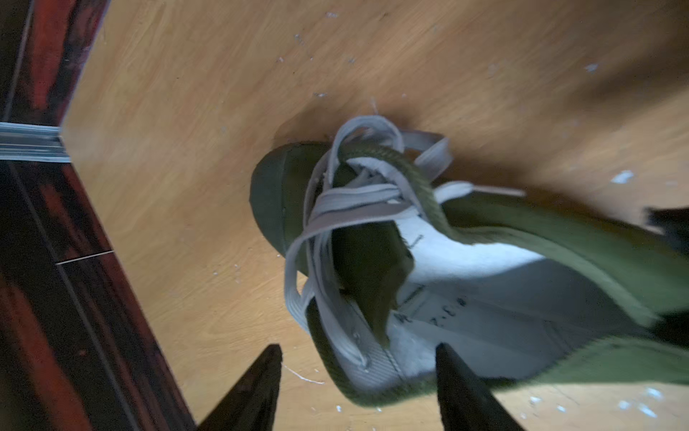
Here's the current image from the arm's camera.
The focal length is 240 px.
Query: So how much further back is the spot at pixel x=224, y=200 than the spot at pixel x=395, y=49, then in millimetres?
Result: 86 mm
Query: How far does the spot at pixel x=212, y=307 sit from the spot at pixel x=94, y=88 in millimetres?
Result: 292 mm
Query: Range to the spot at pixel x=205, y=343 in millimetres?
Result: 304 mm
